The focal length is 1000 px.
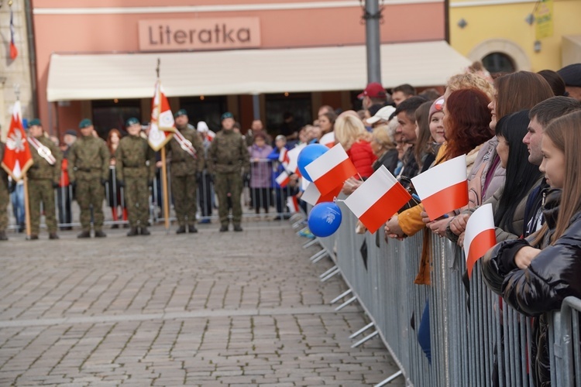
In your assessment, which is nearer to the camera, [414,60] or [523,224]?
[523,224]

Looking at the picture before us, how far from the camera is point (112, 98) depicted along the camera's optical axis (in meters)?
28.6

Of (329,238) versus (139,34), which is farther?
(139,34)

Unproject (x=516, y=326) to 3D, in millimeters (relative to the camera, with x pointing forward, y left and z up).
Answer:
(3357, -758, -446)

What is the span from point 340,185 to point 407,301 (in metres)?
0.85

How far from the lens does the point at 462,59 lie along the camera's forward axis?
2805 centimetres

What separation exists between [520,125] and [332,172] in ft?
7.15

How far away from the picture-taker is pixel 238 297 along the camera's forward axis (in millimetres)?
10078

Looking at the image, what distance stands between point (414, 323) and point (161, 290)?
17.9ft

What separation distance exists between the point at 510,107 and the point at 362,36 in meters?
26.1

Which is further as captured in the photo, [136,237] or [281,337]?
[136,237]

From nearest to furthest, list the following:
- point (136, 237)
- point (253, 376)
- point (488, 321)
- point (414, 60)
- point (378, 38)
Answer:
point (488, 321)
point (253, 376)
point (378, 38)
point (136, 237)
point (414, 60)

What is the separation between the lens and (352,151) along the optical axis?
893cm

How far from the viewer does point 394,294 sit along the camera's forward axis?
6398mm

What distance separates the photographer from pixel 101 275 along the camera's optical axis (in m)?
12.2

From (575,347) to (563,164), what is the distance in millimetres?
655

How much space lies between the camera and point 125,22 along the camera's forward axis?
97.5 feet

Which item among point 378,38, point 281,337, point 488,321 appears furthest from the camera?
point 378,38

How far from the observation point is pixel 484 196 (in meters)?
4.60

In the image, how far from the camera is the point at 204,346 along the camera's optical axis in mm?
7766

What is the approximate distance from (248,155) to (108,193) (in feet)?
10.1

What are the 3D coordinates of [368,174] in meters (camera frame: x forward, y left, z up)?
(8.70, -0.68, 0.17)

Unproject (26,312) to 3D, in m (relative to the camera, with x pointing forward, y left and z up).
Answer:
(9.62, 2.54, -1.14)
